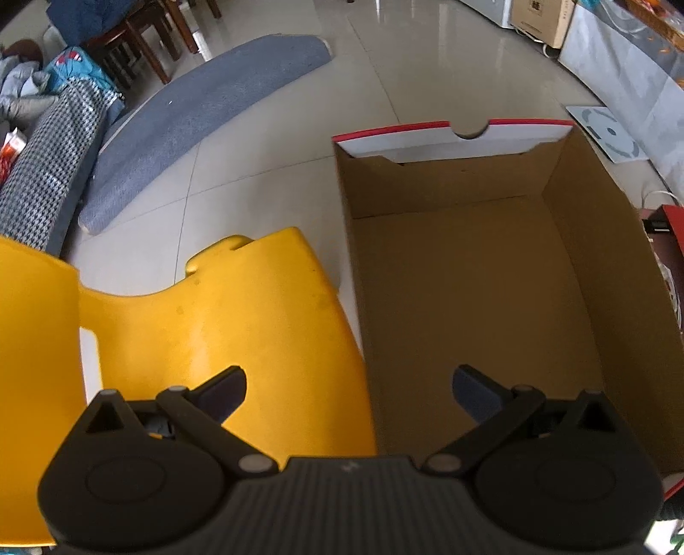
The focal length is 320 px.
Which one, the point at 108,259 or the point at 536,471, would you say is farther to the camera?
the point at 108,259

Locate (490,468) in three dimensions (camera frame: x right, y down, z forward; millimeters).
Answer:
(29, 36, 54)

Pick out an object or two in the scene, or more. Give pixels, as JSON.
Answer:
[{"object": "curved grey-blue mat", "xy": [205, 111]}, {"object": "yellow plastic chair seat", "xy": [231, 342]}]

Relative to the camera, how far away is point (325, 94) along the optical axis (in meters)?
0.80

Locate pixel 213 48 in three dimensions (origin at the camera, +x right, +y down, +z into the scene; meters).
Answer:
(-0.764, -1.386, 1.261)

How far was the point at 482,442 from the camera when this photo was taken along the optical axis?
0.214 ft

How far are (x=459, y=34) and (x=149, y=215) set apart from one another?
1.36 meters

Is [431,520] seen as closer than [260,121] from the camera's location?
Yes

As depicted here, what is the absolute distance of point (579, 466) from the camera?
4.8cm

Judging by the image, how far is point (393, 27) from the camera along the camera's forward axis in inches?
39.69

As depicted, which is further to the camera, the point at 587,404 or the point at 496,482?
the point at 587,404

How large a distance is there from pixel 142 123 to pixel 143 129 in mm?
55

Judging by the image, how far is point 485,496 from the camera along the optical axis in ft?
0.15

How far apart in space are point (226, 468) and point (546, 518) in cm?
6.4

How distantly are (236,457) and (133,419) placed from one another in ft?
0.11

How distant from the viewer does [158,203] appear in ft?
2.36

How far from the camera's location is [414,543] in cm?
3.7

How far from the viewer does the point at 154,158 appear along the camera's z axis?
0.72 metres
